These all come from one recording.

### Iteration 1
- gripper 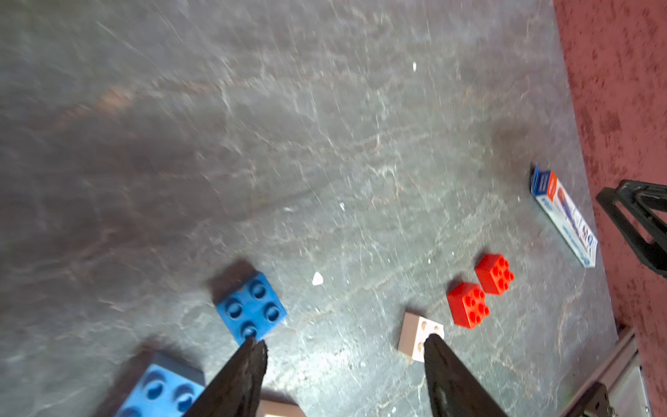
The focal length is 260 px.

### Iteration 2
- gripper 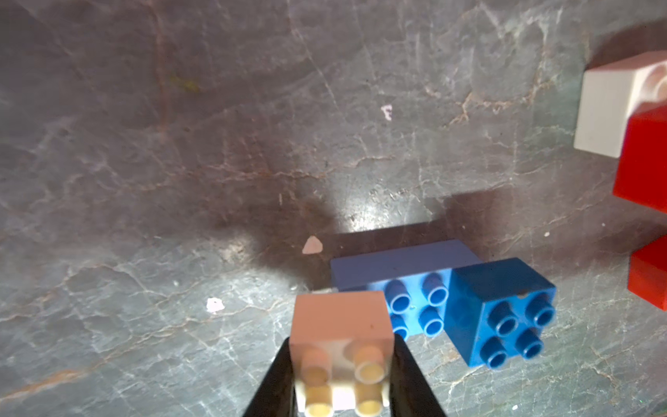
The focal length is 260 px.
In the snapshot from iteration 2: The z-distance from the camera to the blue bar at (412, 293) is 109 millimetres.
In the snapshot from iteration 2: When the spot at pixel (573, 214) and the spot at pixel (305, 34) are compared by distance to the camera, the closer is the spot at pixel (305, 34).
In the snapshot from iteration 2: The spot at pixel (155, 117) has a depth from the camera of 85 millimetres.
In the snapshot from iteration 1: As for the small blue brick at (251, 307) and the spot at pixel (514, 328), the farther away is the spot at pixel (514, 328).
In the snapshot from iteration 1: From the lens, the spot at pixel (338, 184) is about 226 millimetres away.
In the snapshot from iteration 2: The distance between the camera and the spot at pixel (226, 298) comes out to 116 millimetres.
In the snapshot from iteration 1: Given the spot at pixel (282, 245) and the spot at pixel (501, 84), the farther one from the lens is the spot at pixel (501, 84).
